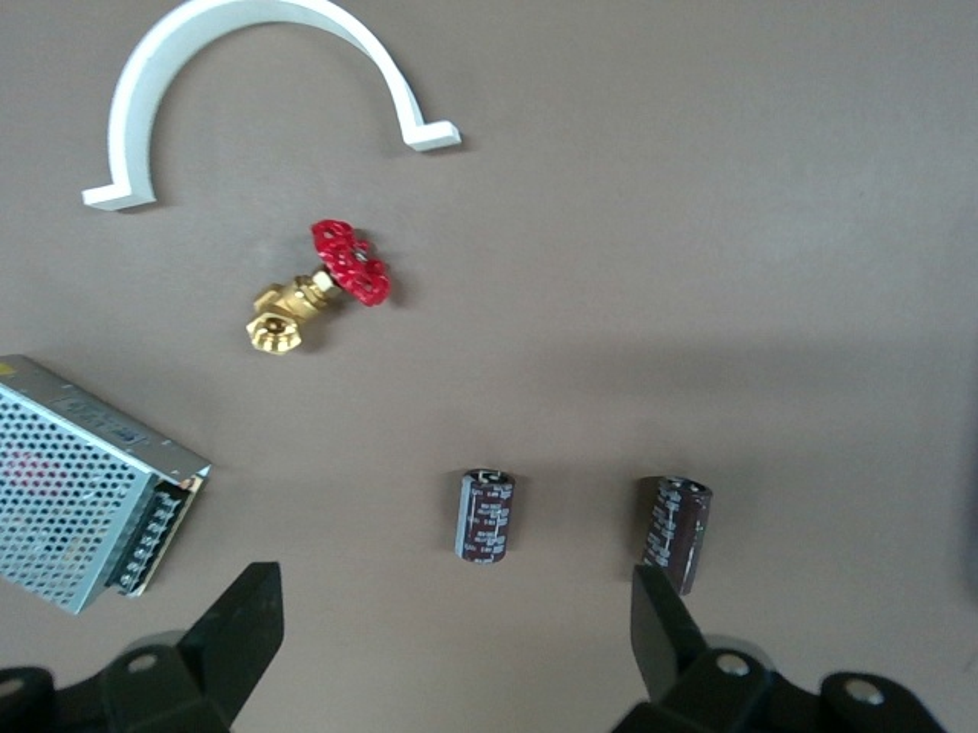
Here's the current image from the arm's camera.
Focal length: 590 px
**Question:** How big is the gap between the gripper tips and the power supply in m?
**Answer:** The separation between the fingertips and the power supply measures 0.267 m.

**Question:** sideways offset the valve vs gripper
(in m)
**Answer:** Laterally, the valve lies away from the gripper tips by 0.084 m left.

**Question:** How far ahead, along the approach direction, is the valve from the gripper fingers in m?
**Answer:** The approach depth from the fingertips to the valve is about 0.153 m.

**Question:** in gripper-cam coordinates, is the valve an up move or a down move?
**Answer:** To point right at the valve, the image-frame shift for the gripper is up.

